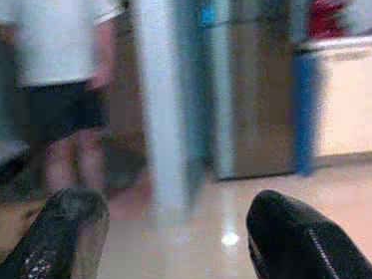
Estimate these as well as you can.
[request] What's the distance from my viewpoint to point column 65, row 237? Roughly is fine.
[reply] 7 centimeters
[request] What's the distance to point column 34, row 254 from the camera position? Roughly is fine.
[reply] 6 centimeters
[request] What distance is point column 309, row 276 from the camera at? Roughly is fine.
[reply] 7 centimeters
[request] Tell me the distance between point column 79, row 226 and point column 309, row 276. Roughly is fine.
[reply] 4 centimeters
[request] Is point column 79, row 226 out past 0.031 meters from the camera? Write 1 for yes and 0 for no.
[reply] 1
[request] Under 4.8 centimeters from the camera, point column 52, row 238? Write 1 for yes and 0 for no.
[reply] 0
